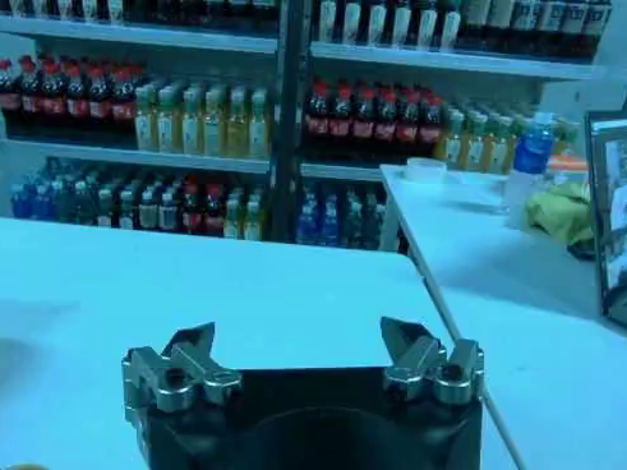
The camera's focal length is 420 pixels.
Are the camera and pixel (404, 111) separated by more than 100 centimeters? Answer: Yes
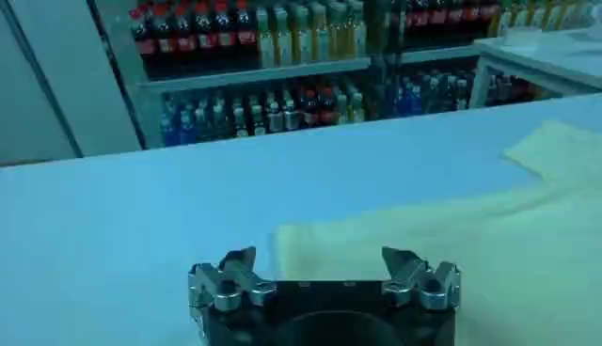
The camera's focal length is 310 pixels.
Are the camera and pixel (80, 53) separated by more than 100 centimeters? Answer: Yes
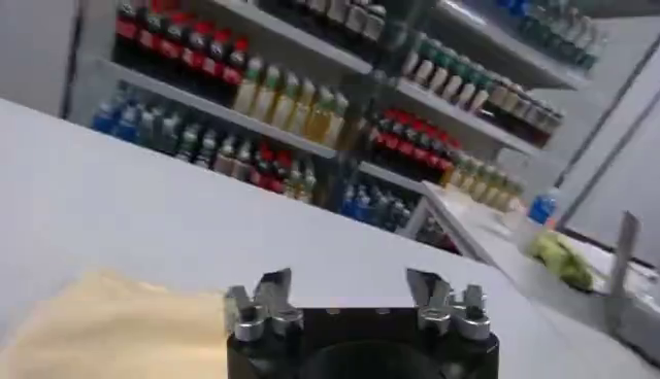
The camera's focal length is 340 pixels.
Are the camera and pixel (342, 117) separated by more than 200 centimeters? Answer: No
